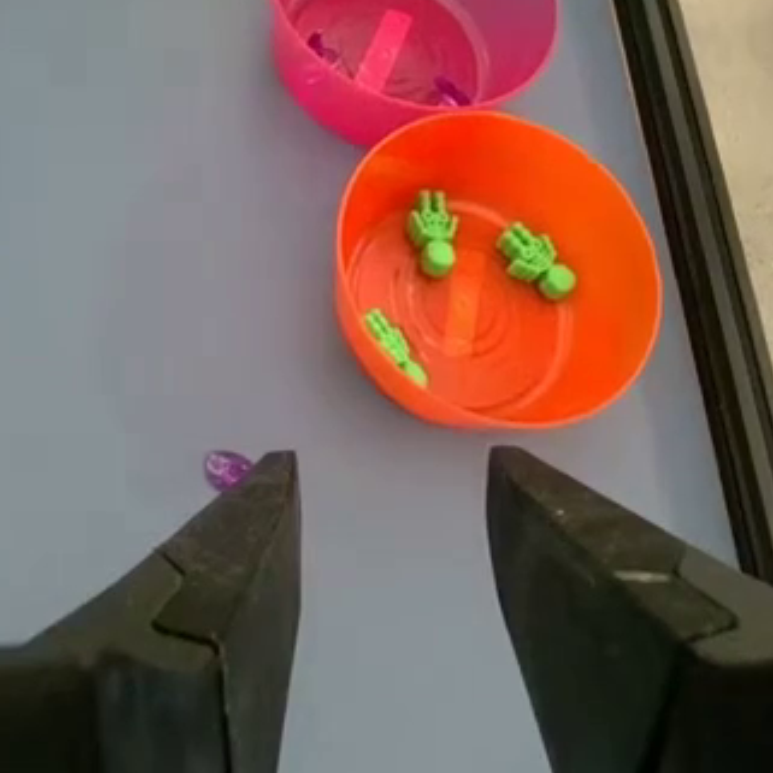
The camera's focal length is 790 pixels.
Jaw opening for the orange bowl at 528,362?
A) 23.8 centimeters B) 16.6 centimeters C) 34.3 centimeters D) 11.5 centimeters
D
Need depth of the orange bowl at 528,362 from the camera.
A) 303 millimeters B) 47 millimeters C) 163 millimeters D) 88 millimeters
A
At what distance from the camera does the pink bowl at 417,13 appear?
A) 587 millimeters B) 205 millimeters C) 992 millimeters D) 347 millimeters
D
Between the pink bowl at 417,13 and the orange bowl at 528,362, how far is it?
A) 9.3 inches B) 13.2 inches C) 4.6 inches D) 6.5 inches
D
